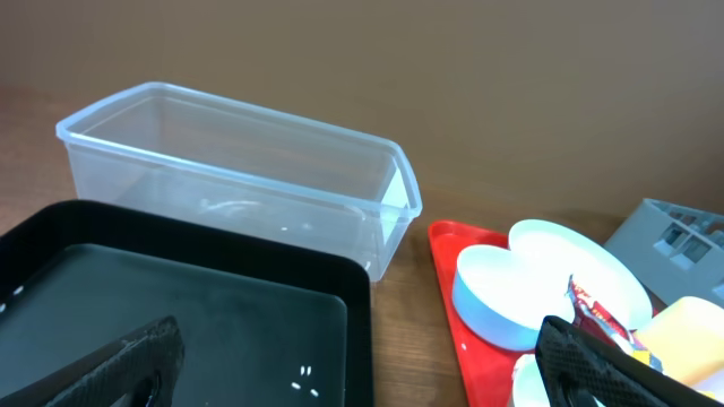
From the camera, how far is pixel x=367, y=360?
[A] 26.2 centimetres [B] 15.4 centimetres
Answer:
A
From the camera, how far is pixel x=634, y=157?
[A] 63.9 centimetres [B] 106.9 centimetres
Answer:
A
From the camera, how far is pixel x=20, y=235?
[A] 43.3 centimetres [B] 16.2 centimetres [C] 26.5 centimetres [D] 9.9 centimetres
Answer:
C
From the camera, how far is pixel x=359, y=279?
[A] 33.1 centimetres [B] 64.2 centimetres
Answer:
A
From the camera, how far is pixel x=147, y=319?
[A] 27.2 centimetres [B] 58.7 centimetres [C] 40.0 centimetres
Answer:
A
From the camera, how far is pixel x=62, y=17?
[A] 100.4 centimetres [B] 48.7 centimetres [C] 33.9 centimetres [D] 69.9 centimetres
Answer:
B
